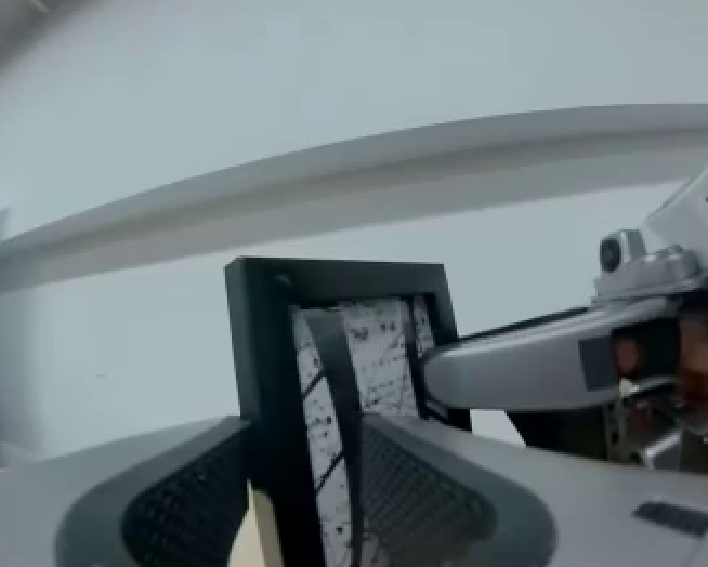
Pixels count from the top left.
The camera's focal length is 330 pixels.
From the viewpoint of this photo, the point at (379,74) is 72 centimeters away.
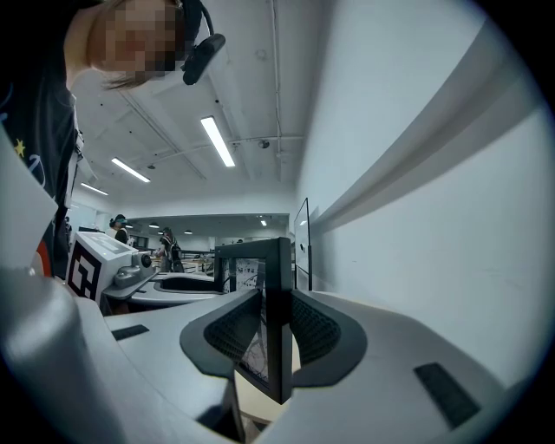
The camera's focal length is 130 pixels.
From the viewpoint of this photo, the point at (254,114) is 192 centimeters away.
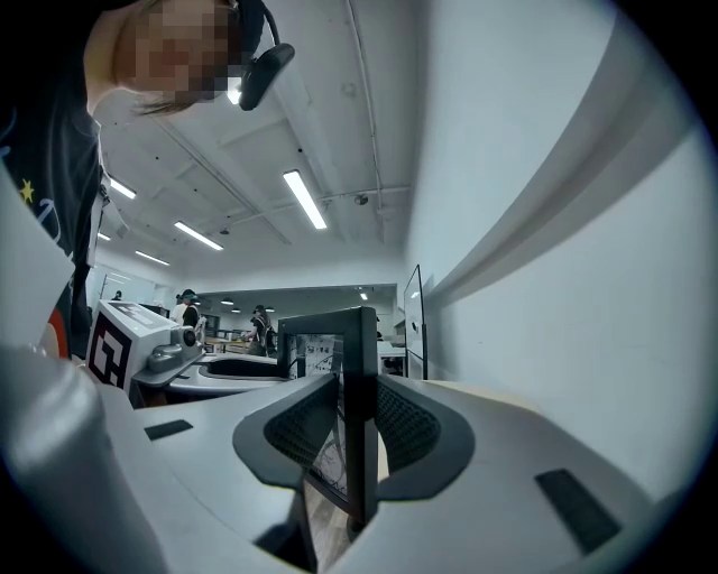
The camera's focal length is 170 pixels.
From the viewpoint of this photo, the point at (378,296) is 515 centimeters away.
